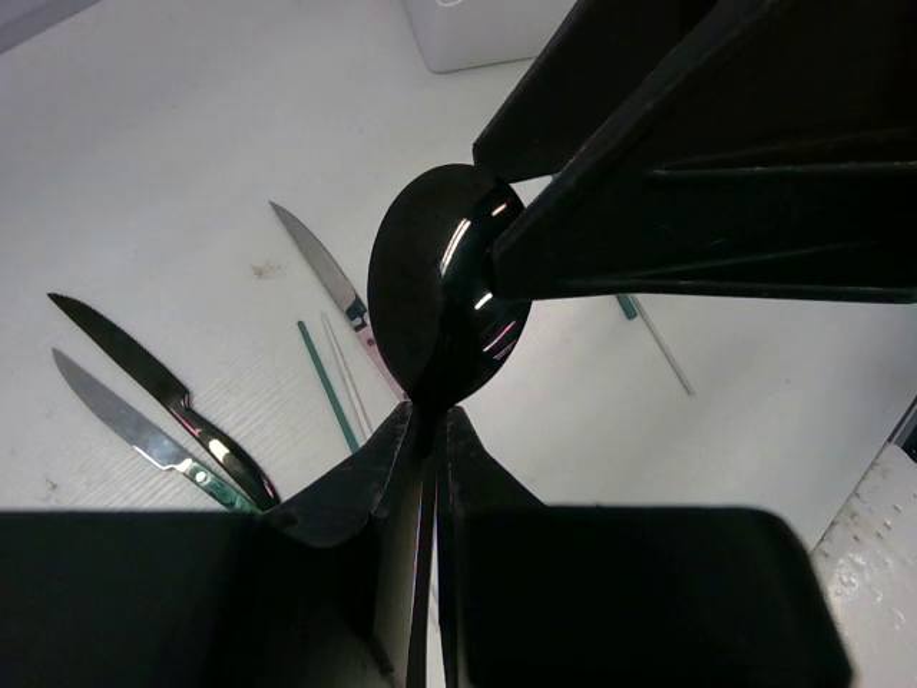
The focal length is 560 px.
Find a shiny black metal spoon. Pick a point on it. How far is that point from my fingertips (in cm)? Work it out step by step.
Where the fingertips would meet: pixel (432, 416), depth ~ 14.9 cm
Shiny black metal spoon: pixel (447, 287), depth ~ 12.3 cm
Ahead = object depth - fingertip depth = 12.3 - 14.9 = -2.6 cm
Right of the fingertips ~ 0.4 cm
Down from the fingertips ~ -3.1 cm
Total distance = sqrt(ahead**2 + right**2 + down**2) = sqrt((-2.6)**2 + 0.4**2 + (-3.1)**2) = 4.1 cm
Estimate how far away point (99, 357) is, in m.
0.37
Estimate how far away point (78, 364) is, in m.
0.37
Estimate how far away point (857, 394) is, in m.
0.46
